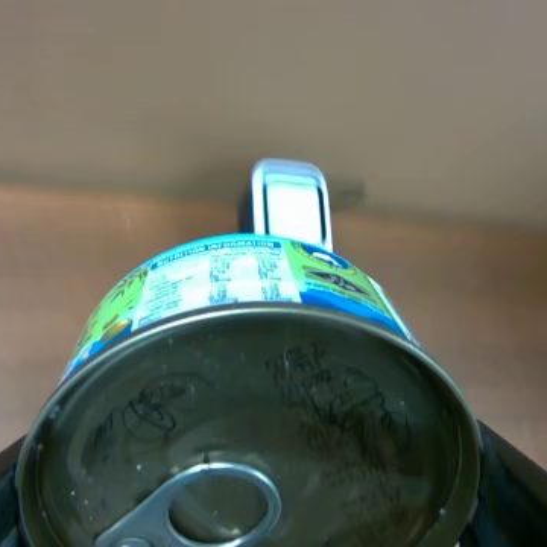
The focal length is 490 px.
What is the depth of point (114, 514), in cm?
7.8
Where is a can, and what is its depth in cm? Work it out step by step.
Location: (256, 420)
Edge pixels: (56, 390), (458, 390)
Size in pixels = 458 − 56 = 402 px
True size ≈ 5.9 cm
Distance from the camera = focal length × true size ÷ size in pixels = 490 × 5.9 ÷ 402 = 7.2 cm
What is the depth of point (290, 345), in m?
0.072
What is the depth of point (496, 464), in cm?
7.5
